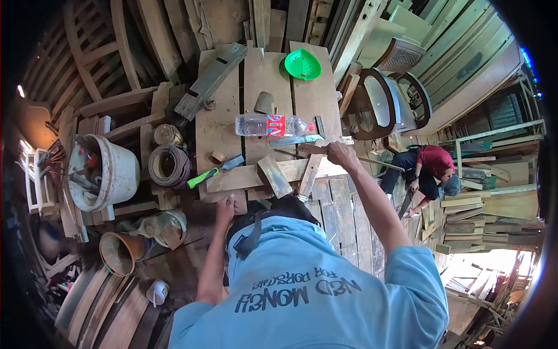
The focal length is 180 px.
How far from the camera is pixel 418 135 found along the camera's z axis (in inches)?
67.59

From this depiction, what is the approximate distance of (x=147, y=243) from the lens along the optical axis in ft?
3.091

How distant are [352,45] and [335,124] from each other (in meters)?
0.612

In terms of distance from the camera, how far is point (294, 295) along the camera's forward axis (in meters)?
0.206

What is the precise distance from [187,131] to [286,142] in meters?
0.470

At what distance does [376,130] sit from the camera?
1.199 m

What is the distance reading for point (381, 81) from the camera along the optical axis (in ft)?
3.156

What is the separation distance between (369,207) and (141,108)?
1252 mm

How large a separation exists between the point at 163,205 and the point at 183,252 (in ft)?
2.313

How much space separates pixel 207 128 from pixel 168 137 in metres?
0.176

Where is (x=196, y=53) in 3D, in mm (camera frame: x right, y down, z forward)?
(-421, -654, 695)

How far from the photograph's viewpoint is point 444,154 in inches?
41.41

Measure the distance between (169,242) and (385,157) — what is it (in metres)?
2.035

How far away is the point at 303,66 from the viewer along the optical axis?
29.98 inches

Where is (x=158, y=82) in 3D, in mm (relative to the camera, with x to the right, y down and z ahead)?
(-677, -549, 743)

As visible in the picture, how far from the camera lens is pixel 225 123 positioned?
0.711 meters

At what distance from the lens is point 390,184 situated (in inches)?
55.99

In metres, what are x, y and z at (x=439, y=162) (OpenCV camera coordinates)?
(1.486, -0.145, 1.122)
